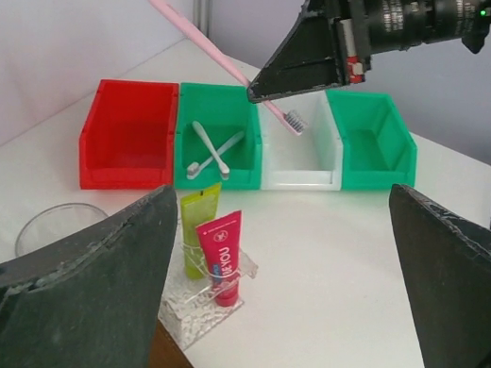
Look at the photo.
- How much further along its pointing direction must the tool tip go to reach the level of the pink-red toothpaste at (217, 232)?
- 10.1 centimeters
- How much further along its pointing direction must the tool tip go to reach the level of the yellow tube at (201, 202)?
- 13.5 centimeters
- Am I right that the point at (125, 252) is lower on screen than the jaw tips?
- Yes
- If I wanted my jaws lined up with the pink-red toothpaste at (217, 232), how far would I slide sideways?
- Left by 6.6 centimeters
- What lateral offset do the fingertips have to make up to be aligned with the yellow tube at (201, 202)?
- Left by 8.6 centimeters
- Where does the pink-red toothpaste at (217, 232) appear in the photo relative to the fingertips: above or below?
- Below
